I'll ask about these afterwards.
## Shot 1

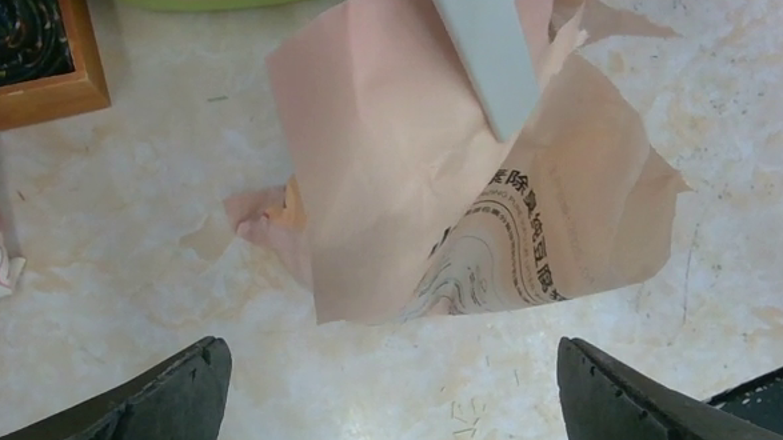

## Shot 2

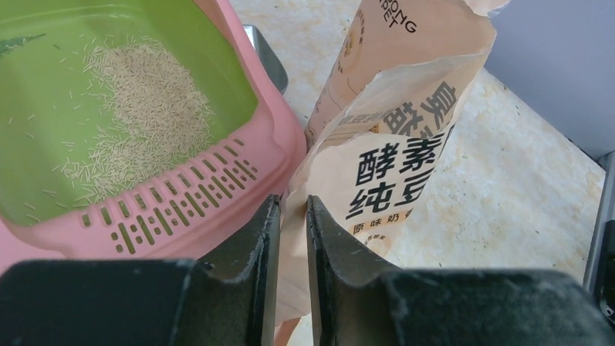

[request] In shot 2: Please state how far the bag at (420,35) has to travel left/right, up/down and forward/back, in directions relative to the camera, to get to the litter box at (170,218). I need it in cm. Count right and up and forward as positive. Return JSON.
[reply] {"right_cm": -16.1, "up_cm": -11.2, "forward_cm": 5.7}
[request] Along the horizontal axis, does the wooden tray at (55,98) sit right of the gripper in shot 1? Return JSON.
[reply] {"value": false}
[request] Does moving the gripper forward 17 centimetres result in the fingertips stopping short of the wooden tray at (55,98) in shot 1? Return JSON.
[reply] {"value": true}
